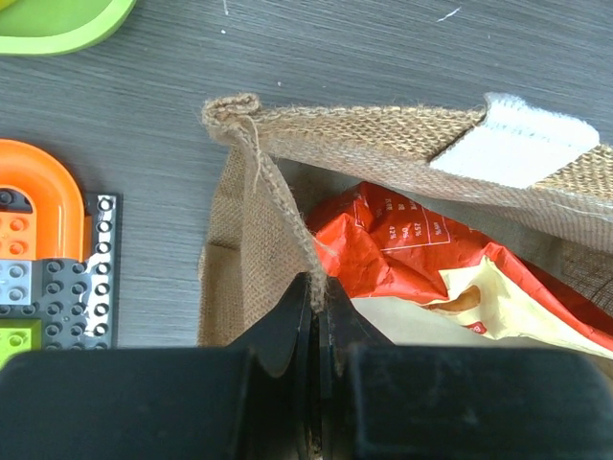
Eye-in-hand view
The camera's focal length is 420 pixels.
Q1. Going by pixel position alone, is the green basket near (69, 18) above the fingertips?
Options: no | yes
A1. yes

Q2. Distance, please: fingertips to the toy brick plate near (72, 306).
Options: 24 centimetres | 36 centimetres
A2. 24 centimetres

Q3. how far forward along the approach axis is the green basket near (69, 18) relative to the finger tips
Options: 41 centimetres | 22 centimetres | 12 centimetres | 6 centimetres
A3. 22 centimetres

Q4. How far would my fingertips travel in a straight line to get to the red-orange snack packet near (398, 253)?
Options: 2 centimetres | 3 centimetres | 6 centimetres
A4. 6 centimetres

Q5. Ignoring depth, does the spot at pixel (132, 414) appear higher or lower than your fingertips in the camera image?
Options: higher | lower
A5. lower

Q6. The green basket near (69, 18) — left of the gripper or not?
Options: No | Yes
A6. Yes

